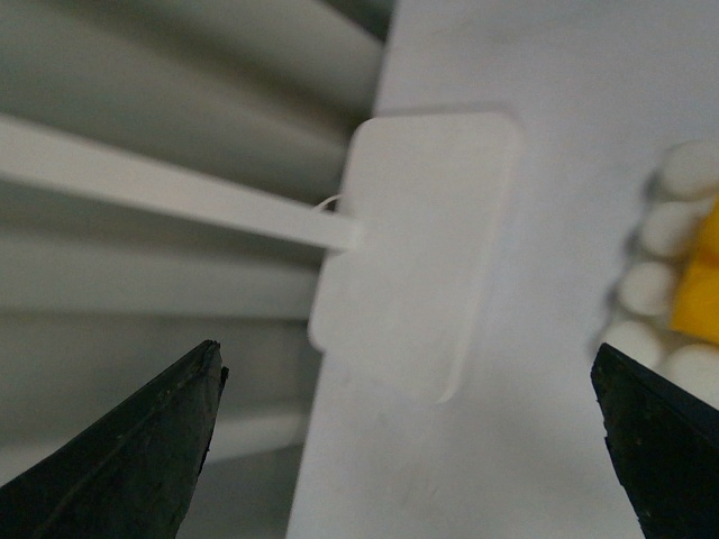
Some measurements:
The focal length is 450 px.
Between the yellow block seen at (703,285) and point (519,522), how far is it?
About 7.2 inches apart.
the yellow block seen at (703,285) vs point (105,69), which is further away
It's point (105,69).
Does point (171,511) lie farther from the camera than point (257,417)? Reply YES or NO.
NO
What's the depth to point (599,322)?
That's 10.5 inches.
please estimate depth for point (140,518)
About 2.8 inches.
